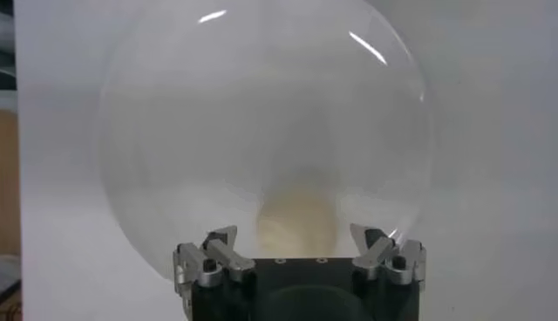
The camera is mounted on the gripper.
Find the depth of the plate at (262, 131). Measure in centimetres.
28.4
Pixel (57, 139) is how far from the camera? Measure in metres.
0.264
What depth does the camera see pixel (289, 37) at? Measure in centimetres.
27.7
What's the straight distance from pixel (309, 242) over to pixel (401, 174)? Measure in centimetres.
12.0
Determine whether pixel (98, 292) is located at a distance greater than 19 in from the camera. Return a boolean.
False
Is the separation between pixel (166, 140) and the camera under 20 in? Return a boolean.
True
